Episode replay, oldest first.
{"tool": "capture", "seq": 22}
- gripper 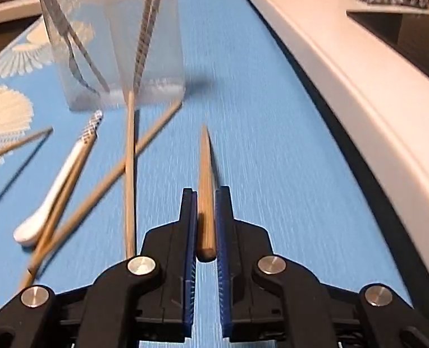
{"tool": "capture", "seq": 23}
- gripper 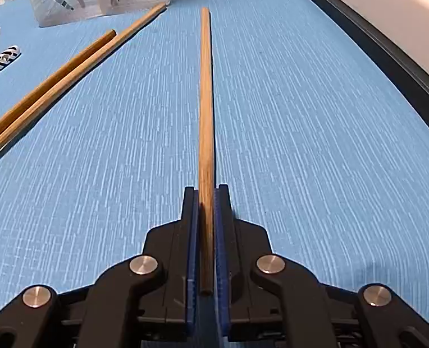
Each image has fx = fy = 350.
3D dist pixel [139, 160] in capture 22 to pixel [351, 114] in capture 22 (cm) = 19
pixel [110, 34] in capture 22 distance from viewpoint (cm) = 32
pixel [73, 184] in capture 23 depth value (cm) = 14
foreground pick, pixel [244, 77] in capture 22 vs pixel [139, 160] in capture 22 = pixel [139, 160] in capture 22
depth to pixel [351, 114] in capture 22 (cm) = 27
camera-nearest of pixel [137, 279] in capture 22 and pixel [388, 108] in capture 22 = pixel [137, 279] in capture 22
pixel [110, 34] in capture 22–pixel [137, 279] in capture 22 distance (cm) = 31
